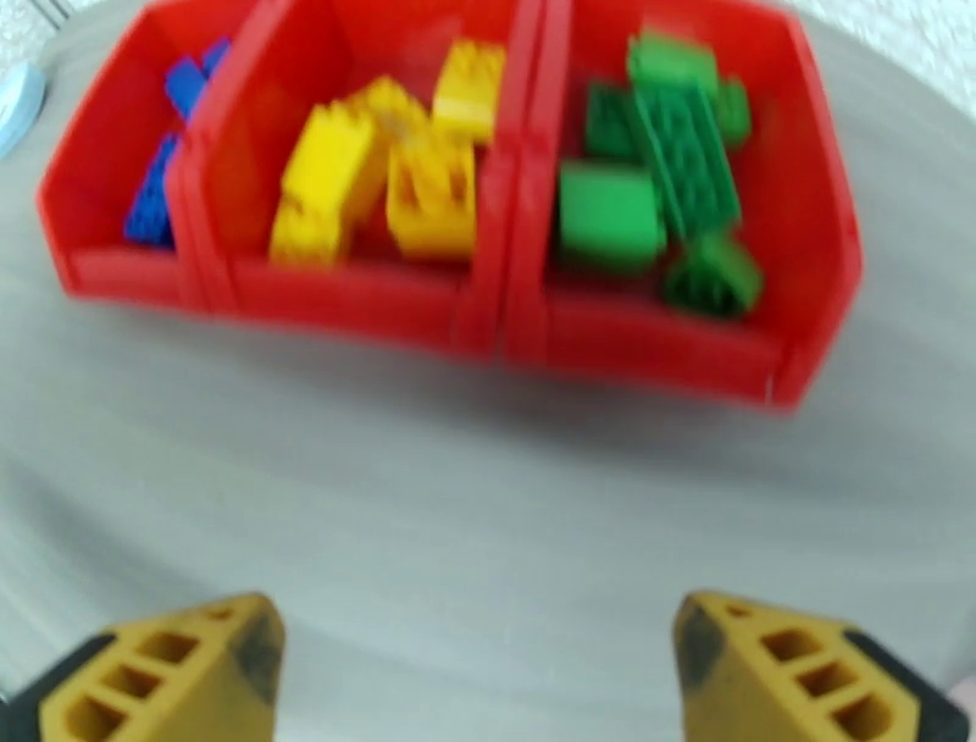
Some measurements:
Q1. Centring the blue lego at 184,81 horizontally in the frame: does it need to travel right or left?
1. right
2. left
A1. 1

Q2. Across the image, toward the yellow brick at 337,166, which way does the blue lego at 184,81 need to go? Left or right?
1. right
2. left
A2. 1

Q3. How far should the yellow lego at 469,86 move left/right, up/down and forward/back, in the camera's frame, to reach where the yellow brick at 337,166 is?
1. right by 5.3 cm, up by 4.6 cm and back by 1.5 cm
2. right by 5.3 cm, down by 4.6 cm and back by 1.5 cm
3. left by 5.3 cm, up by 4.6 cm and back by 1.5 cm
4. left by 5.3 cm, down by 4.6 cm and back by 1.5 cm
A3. 4

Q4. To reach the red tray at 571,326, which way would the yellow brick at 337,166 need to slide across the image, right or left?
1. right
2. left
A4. 1

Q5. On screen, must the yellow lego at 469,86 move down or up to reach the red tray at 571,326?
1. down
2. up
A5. 1

